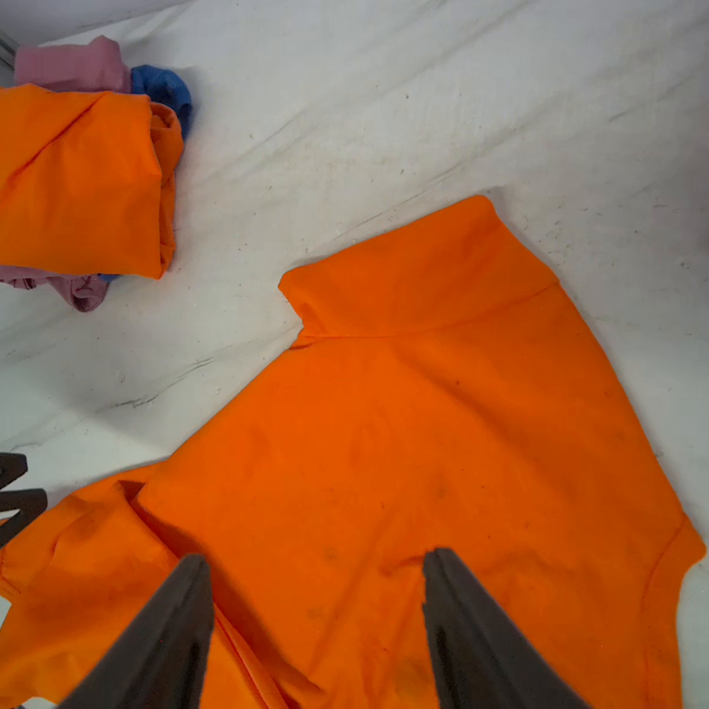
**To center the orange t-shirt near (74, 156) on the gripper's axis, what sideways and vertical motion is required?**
The gripper should go 22.6 cm left and 7.0 cm up.

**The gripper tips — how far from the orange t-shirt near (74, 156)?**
The gap is 41.4 cm.

